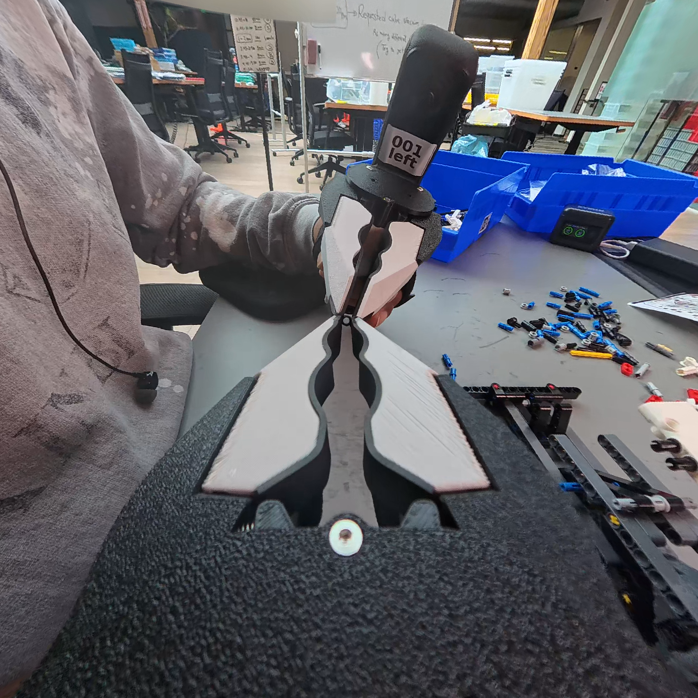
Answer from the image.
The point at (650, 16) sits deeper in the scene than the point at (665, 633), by 3.72 m.
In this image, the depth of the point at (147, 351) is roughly 0.22 m.
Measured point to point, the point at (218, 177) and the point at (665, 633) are 4.22 m apart.
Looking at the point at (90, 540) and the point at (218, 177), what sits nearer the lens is the point at (90, 540).
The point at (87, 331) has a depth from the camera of 0.18 m.
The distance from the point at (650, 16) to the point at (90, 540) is 7.07 m.
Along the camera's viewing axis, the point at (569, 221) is 0.50 m out.
